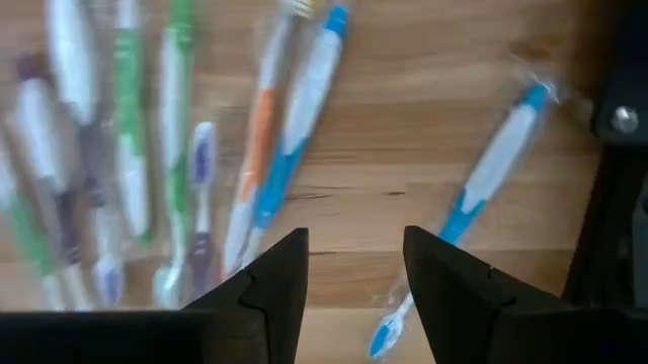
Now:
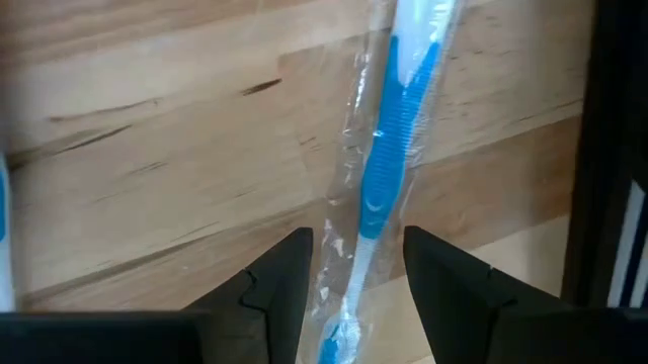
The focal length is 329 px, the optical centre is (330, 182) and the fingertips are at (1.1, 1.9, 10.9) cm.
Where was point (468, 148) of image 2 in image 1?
[494, 248]
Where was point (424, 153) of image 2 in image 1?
[467, 245]
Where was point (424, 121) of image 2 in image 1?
[471, 228]
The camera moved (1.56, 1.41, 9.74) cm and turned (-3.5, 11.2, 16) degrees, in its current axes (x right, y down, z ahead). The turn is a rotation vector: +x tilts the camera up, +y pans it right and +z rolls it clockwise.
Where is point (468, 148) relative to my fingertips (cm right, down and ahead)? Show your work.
In image 1: (494, 248)
Lens distortion: small
With the camera's turn undone = (494, 248) rotated by (3.5, -11.2, -16) degrees = (428, 188)
Parallax in x = 428 - 468 = -40 px
Pixels from centre = 428 - 330 = 98 px
Depth = (focal length · move right - pixels from centre · move ahead) / parallax = (329 · 1.56 - 98 · 9.74) / (-40) = (513.24 - 954.52) / (-40) = -441.28 / (-40) = 11.0 cm
Right of the camera = (x - centre x) · depth / focal length = (468 - 330) · 11.0 / 329 = 4.6 cm
Down from the camera = (y - centre y) · depth / focal length = (148 - 182) · 11.0 / 329 = -1.1 cm
Offset = (right, down, depth) - fingertips = (4.6, -1.1, 11.0) - (1.1, 1.9, 10.9) = (3.5, -3.0, 0.1) cm
If I closed now, would that point be between the fingertips? no
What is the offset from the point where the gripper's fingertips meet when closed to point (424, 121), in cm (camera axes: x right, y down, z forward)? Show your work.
In image 1: (471, 228)
Lens distortion: small
With the camera's turn undone = (471, 228) rotated by (3.5, -11.2, -16) degrees = (404, 176)
Parallax in y = 176 - 121 = 55 px
Pixels from centre = 176 - 182 = -6 px
Depth = (focal length · move down - pixels from centre · move ahead) / parallax = (329 · 1.41 - (-6) · 9.74) / 55 = (463.89 - (-58.44)) / 55 = 522.33 / 55 = 9.5 cm
Right of the camera = (x - centre x) · depth / focal length = (424 - 330) · 9.5 / 329 = 2.7 cm
Down from the camera = (y - centre y) · depth / focal length = (121 - 182) · 9.5 / 329 = -1.8 cm
Offset = (right, down, depth) - fingertips = (2.7, -1.8, 9.5) - (1.1, 1.9, 10.9) = (1.6, -3.7, -1.4) cm
If I closed now, would that point be between the fingertips? no
